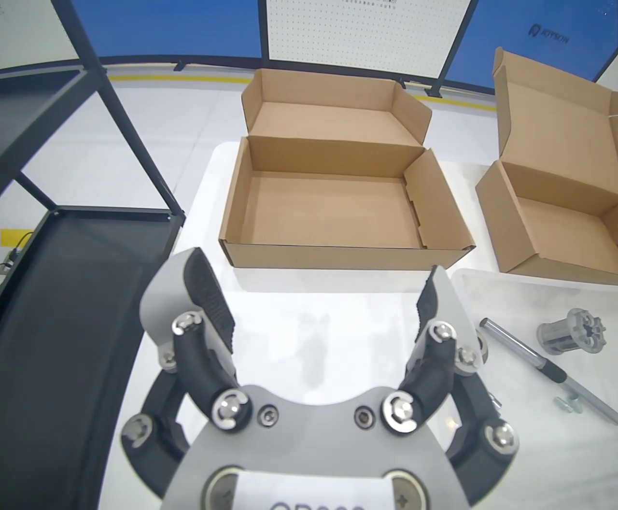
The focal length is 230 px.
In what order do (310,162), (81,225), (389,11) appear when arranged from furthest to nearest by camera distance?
(389,11), (81,225), (310,162)

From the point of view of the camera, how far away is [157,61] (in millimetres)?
1657

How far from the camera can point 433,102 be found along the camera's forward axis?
186.4 centimetres

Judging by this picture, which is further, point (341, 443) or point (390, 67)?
point (390, 67)

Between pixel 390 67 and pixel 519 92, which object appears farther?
pixel 390 67

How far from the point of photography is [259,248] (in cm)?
27.8

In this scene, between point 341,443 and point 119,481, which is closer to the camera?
point 341,443

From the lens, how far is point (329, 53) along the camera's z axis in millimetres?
1620

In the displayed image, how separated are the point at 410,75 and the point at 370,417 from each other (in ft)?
7.829

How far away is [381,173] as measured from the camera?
43.7cm

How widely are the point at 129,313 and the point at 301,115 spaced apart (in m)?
0.539

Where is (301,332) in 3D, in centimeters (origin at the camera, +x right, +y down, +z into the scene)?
(-0.5, 9.4, 28.9)

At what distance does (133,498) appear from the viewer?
0.192 m

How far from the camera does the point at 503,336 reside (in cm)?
29.5

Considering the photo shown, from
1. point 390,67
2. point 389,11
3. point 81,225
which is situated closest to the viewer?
point 81,225

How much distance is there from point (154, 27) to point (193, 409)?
2344 mm

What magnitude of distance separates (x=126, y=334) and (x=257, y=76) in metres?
0.570

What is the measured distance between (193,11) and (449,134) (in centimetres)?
196.8

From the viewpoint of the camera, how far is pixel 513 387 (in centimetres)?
27.1

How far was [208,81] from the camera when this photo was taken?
1.725 meters

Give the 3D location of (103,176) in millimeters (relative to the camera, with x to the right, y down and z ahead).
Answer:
(-1099, -438, 1190)

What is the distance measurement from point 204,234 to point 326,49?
1.951 m

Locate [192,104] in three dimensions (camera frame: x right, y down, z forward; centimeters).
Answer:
(-79.2, -106.6, 155.7)
